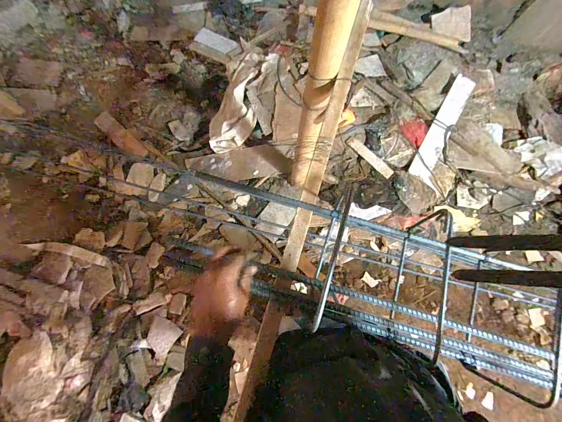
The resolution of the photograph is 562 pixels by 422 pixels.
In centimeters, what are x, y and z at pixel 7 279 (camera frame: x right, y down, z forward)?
(-125.5, 31.4, 128.6)

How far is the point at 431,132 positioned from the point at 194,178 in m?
1.221

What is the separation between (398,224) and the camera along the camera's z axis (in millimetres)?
1323

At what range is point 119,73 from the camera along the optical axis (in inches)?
63.45

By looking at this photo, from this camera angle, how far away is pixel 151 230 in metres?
1.454

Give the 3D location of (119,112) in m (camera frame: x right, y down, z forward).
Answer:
(-0.912, -0.555, 1.584)

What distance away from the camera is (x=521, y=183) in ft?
4.602

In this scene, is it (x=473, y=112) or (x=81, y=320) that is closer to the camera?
(x=81, y=320)

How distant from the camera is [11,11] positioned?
161.5cm

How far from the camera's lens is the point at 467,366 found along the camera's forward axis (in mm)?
494

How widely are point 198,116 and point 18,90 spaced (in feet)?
3.126

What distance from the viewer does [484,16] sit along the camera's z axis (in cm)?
151.9

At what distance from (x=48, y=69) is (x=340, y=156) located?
1.673 meters

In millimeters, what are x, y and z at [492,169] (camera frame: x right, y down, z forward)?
(1072, -209, 1421)

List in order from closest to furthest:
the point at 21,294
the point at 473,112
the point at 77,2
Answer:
the point at 21,294
the point at 473,112
the point at 77,2

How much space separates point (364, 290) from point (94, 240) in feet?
4.397

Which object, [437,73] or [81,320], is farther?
[437,73]

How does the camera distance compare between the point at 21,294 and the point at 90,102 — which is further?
the point at 90,102

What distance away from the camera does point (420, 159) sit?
135.1 centimetres

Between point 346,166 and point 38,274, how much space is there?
5.124 feet

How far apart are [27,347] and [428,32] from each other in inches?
100.17

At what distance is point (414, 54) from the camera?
4.861 ft

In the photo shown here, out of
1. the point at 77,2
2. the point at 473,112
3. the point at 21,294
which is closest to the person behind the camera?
the point at 21,294
